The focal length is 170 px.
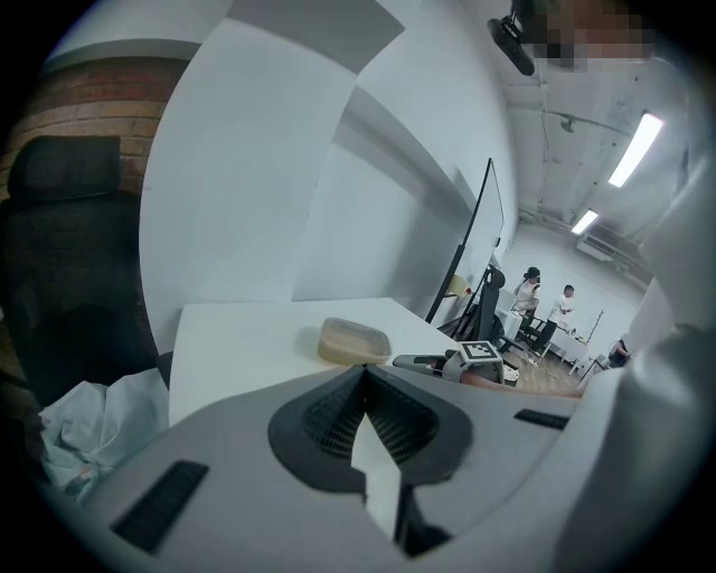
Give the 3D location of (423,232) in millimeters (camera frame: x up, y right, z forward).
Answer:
(363, 442, 1096)

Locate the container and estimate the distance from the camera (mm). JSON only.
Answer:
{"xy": [355, 341], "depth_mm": 347}

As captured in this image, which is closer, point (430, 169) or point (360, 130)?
point (360, 130)

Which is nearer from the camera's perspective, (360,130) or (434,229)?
(360,130)

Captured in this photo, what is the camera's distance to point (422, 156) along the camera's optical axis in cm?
66.7

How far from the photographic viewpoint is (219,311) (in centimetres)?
33.4

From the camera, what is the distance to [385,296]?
1.136 metres

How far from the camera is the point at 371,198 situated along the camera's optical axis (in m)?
0.737

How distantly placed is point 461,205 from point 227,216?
1.395 metres

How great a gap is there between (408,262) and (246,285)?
3.260 ft

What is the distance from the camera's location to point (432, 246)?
49.14 inches

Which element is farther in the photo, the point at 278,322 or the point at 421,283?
the point at 421,283

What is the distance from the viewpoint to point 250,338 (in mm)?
306

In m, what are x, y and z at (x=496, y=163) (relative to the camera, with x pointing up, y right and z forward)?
(1.203, 1.359, 1.181)

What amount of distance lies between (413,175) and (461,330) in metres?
2.353

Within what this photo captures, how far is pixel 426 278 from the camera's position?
1.399m

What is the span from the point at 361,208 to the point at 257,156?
19.96 inches

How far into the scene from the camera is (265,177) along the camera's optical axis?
0.319m
